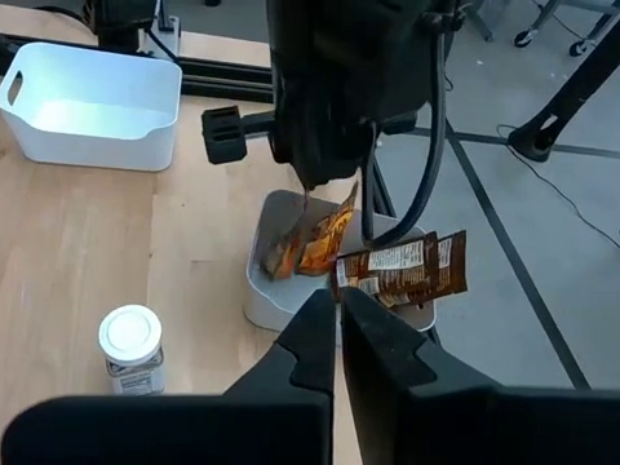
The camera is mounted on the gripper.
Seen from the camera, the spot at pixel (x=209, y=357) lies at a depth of 16 inches.
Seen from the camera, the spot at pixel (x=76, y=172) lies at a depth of 20 inches.
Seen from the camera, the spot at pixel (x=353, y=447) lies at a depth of 16 inches.
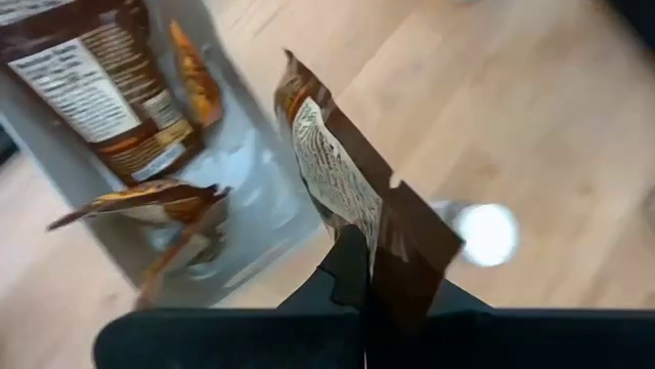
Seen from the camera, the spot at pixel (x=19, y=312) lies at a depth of 10 inches.
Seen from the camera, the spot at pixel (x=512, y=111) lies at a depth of 15 inches.
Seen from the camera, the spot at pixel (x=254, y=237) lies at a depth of 12 inches.
